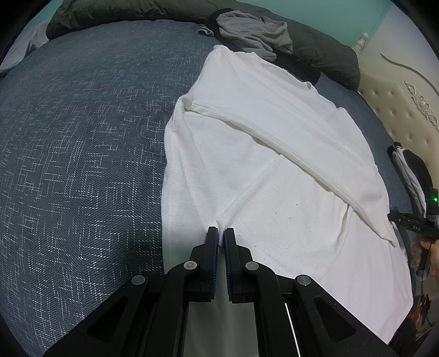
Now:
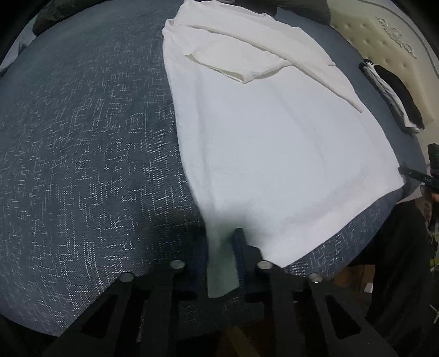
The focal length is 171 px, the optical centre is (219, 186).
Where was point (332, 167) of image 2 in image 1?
out of view
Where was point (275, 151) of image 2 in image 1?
out of view
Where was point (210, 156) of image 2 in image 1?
out of view
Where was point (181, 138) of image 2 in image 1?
out of view
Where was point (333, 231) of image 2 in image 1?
out of view
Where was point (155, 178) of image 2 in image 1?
out of view
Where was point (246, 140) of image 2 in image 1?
out of view
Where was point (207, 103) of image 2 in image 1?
out of view
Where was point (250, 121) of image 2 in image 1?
out of view
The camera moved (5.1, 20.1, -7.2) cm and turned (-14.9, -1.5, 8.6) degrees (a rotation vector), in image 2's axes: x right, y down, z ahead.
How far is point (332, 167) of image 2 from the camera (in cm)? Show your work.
Same point in image 1: out of view, so can't triangulate
Depth by eye ≈ 17.8 cm
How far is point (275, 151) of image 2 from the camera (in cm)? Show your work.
Same point in image 1: out of view, so can't triangulate
Depth by eye ≈ 16.5 cm
